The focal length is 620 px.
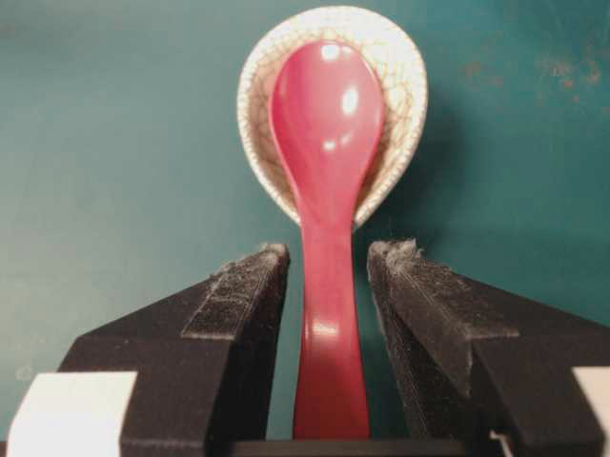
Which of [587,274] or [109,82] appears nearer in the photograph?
[587,274]

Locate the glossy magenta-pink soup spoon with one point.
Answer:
[328,190]

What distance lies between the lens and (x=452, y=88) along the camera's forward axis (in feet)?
0.762

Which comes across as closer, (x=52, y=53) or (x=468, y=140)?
(x=468, y=140)

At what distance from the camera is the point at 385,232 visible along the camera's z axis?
0.207 meters

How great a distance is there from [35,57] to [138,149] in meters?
0.074

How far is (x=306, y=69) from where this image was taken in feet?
0.692

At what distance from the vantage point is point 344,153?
0.195m

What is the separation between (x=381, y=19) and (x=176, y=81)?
87 mm

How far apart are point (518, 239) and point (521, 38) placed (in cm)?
8.8

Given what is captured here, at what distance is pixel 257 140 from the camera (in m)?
0.204

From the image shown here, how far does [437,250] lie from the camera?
0.202m

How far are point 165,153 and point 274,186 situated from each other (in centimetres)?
6.0

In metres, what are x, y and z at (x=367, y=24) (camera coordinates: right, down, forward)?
(0.023, -0.074, 0.215)

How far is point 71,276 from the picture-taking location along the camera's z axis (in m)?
0.213

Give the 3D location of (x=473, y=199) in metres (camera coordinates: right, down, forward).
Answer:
(0.058, -0.013, 0.209)

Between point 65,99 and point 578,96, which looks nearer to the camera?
point 578,96

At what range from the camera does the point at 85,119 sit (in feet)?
0.806
